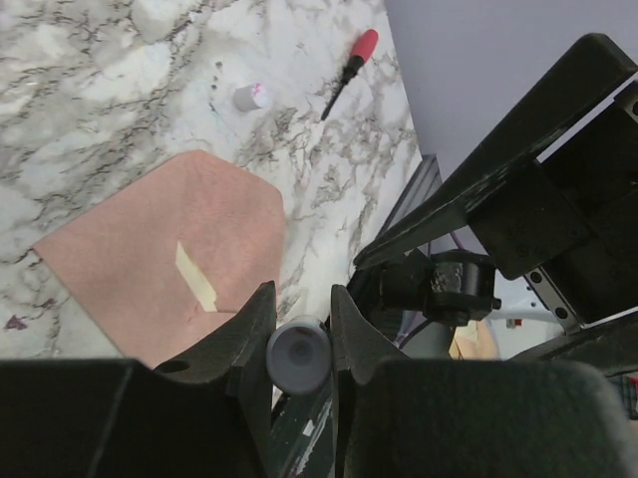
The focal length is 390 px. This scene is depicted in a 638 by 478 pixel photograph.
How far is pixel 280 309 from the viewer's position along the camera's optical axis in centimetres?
11.3

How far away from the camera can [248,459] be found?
0.06 metres

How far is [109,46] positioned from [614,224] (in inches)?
11.22

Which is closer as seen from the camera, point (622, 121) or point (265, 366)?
point (265, 366)

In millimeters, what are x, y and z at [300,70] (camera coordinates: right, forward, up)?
(-22, 398, 178)

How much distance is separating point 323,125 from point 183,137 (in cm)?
18.9

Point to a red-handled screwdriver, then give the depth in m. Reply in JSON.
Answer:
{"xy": [364, 48], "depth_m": 0.478}

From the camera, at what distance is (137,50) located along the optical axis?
0.25 meters

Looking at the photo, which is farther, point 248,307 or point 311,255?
point 311,255

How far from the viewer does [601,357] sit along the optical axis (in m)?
0.14

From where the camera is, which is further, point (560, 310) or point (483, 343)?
point (483, 343)

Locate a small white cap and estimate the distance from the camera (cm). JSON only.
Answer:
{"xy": [250, 97], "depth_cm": 31.4}

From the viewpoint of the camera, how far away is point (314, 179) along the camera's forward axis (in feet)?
1.37

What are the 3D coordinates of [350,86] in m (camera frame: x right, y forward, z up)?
(0.035, 0.483, 0.196)

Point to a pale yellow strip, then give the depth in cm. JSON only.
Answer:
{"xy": [196, 278], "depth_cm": 28.6}

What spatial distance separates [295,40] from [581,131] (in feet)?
1.00

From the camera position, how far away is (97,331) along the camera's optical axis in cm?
23.1

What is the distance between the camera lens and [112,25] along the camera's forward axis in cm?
23.8

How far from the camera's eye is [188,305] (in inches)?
11.03

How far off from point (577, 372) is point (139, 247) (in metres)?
0.26
